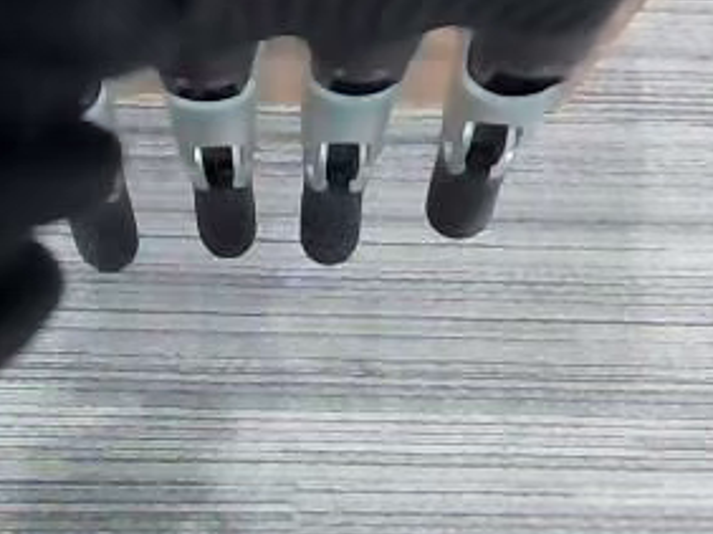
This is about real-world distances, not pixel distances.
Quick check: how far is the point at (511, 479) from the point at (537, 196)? 22.0 cm
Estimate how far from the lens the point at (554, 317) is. 61.9 cm
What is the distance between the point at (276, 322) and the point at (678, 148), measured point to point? 35.4 cm
